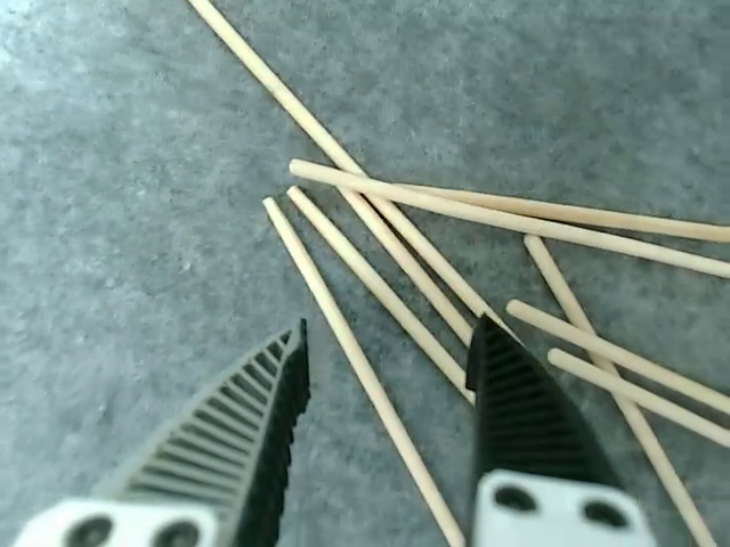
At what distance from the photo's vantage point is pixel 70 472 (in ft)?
0.532

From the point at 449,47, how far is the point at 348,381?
0.113 metres

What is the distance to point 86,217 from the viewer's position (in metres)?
0.160

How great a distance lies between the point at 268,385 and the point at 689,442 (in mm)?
151

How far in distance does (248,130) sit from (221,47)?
2.7cm

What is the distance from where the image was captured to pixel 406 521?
169mm

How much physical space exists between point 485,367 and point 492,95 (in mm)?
100

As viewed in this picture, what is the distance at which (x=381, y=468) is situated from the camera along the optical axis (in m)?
0.167

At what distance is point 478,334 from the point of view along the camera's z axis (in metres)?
0.123

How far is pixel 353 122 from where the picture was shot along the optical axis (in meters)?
0.167

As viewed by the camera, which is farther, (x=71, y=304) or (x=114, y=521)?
(x=71, y=304)

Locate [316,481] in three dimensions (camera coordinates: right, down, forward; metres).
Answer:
(-0.012, 0.067, 0.166)

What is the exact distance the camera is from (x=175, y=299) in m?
0.161

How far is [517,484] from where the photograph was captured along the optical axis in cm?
7.6

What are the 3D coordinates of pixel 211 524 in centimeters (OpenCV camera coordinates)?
(-2.0, 3.5, 7.2)

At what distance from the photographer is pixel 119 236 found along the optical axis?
16.0cm

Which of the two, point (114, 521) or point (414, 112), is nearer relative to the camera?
point (114, 521)

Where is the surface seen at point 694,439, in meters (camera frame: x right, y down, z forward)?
(0.114, 0.057, 0.175)

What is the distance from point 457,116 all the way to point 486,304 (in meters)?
0.062

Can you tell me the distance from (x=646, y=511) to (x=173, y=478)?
16.4 cm
